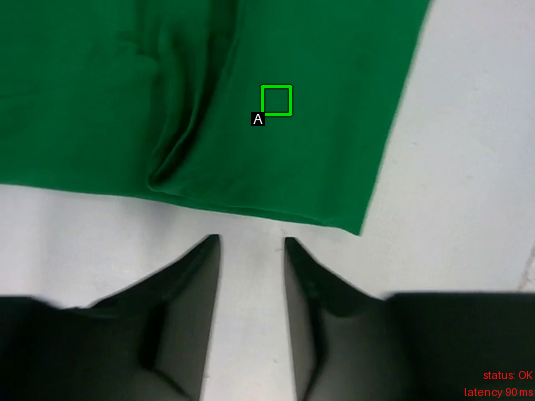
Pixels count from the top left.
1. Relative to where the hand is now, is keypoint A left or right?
right
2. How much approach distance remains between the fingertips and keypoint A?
about 12.7 centimetres
